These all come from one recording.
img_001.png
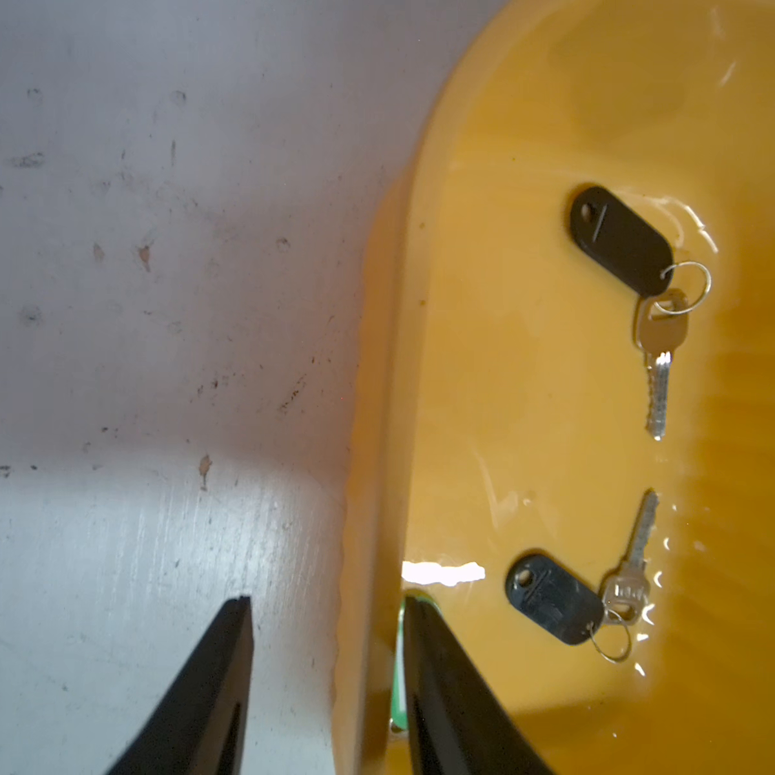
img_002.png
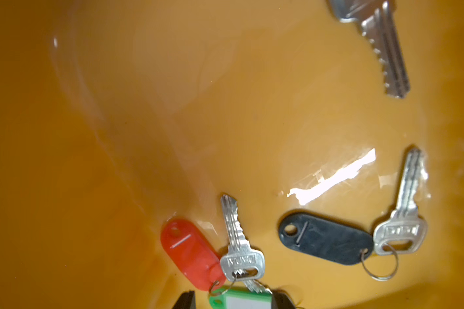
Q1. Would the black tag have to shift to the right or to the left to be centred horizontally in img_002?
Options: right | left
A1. left

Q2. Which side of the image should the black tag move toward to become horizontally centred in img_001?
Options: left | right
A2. left

